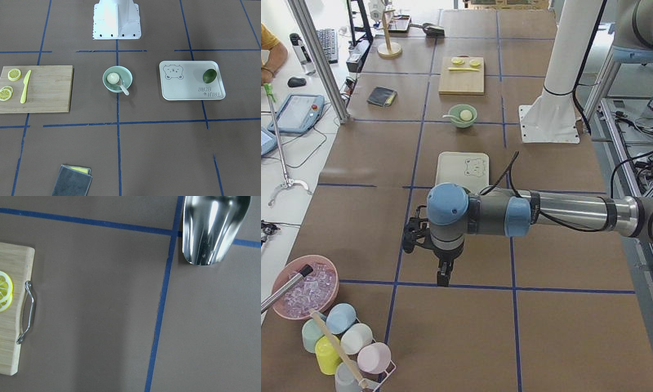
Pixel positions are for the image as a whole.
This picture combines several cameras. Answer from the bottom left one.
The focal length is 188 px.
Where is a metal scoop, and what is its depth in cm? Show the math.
Pixel: (212, 228)
Endpoints: (182, 230), (238, 230)
Size in pixels = 238 - 182 = 56 px
Physical size ≈ 9.1 cm
Distance from the camera = focal length * physical size / size in pixels = 188 * 9.1 / 56 = 30.6 cm
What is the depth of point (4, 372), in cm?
35.0
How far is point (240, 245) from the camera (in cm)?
33.1
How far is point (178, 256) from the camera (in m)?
0.338
